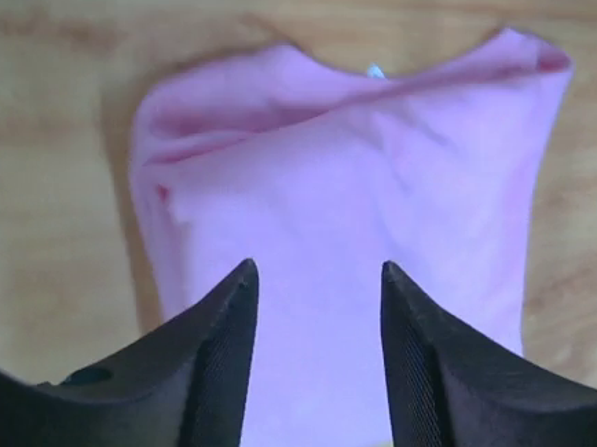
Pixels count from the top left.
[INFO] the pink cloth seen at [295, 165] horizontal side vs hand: Left
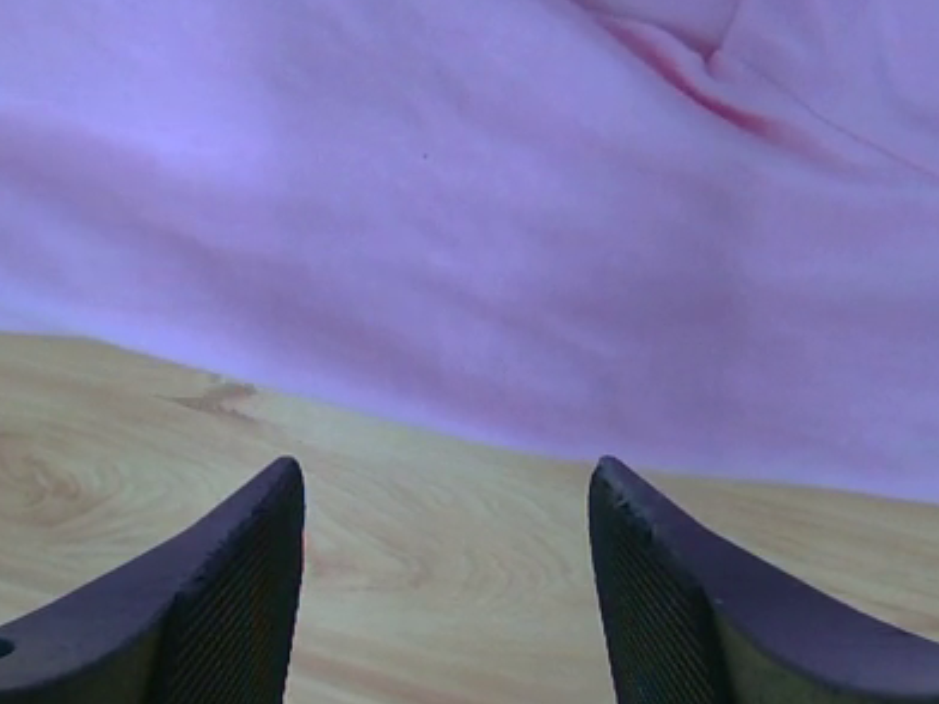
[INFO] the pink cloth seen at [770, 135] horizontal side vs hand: Right
